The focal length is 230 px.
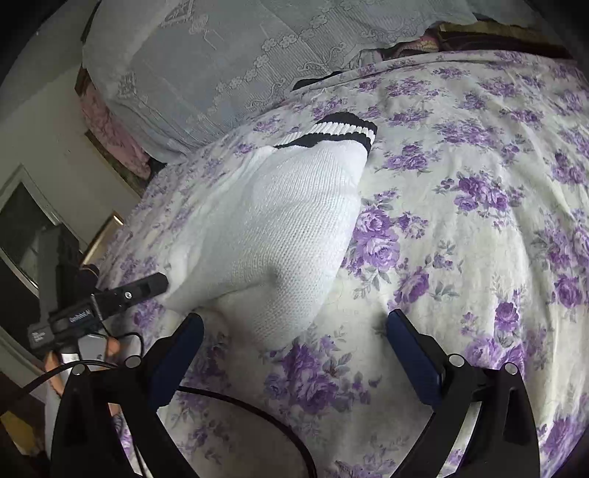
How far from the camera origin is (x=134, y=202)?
1.472m

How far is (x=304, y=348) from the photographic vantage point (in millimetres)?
114

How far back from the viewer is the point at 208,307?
0.151 metres

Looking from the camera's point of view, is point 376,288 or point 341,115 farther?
point 341,115

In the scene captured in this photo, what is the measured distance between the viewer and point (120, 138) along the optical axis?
1.072 m

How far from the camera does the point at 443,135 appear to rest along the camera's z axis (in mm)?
170

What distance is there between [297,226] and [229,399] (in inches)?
4.33

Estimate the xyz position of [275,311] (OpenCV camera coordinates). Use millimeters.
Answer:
(-11, 32, 115)

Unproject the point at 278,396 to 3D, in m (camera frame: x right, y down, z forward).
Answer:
(-0.009, 0.077, 0.101)

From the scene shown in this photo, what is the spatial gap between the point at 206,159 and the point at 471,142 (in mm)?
627

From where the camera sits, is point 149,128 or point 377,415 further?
point 149,128

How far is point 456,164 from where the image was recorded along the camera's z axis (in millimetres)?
140

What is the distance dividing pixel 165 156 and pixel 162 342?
47.70 inches

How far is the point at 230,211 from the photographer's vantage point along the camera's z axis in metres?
0.181

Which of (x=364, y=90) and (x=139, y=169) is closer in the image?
(x=364, y=90)

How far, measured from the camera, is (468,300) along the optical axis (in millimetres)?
79

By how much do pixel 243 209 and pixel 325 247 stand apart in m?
0.072

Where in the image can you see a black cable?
(263, 413)

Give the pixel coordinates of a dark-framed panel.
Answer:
(25, 228)
